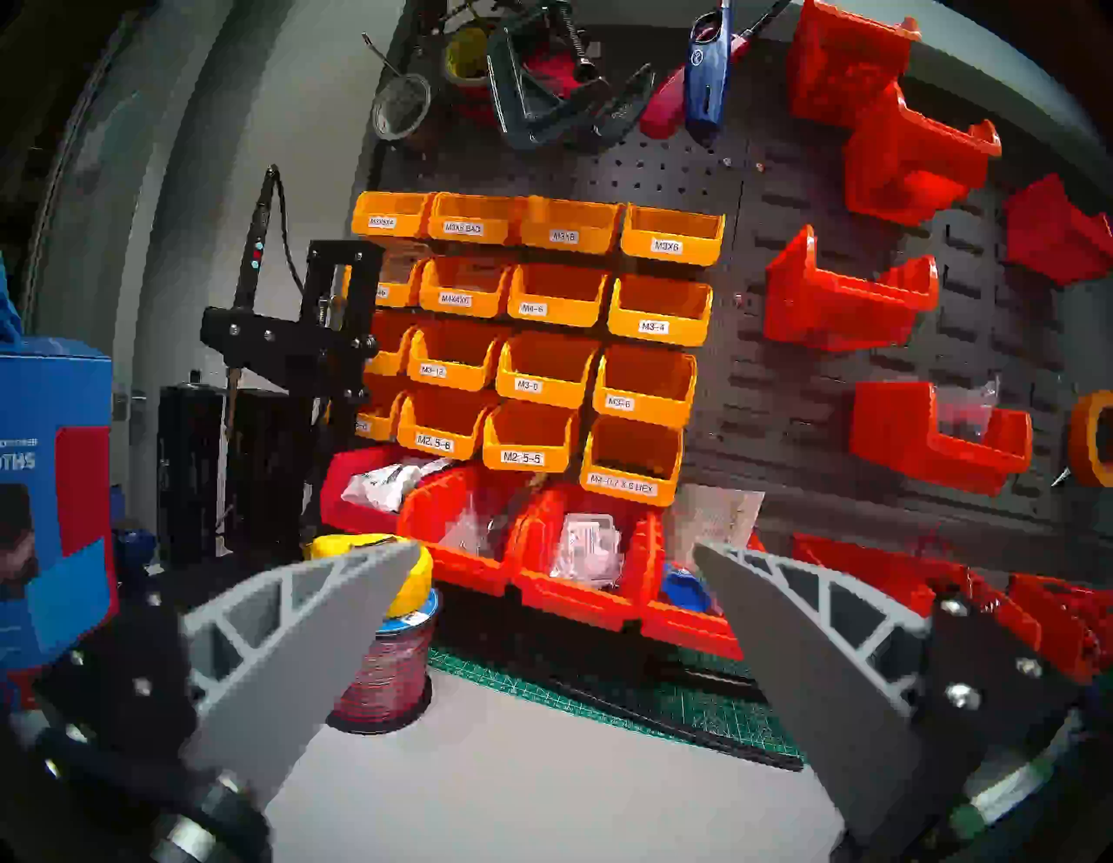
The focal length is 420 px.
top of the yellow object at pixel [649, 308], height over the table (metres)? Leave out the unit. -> 0.375
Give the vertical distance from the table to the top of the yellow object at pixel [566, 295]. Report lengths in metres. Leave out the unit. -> 0.376
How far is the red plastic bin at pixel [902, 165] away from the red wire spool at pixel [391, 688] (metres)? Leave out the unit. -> 0.574
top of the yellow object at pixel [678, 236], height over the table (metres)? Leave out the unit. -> 0.454
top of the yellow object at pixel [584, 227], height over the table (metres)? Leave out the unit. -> 0.447
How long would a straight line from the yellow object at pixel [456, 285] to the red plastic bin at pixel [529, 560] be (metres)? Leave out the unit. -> 0.303
